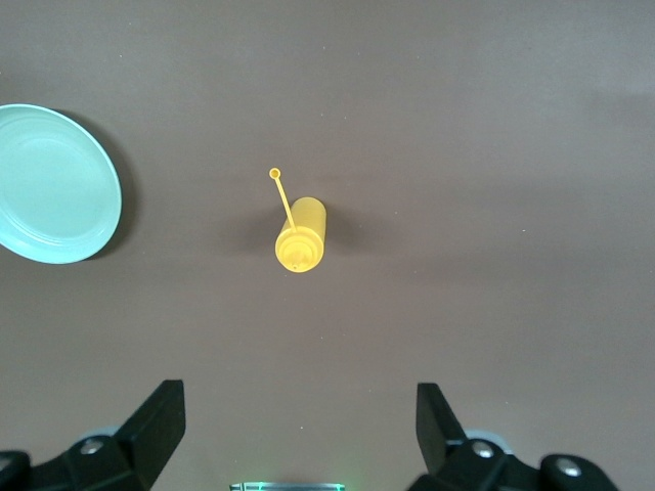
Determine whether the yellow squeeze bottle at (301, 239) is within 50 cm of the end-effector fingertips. Yes
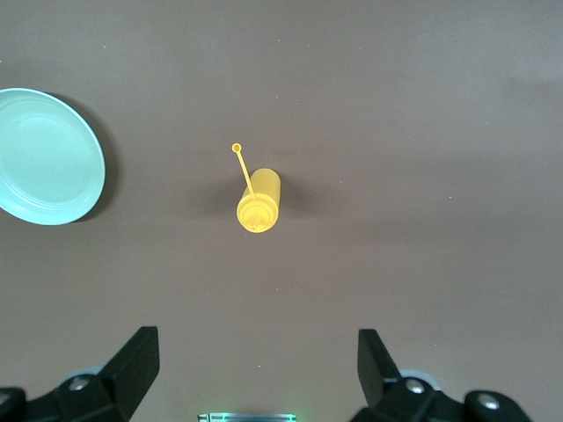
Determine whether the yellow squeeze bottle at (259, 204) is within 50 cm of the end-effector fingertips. Yes
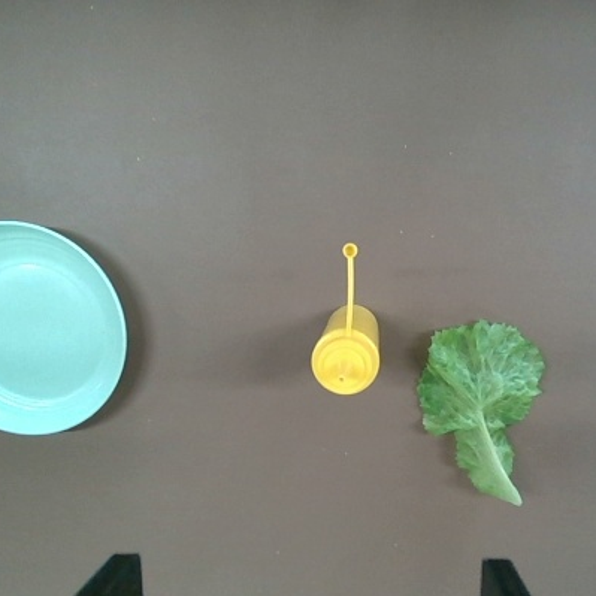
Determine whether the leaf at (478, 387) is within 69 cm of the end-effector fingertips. Yes
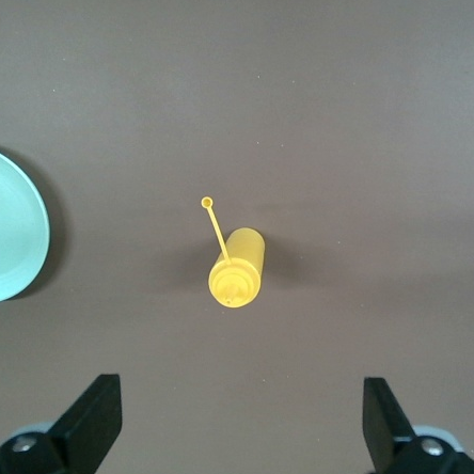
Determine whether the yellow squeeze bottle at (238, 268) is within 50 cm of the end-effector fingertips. Yes
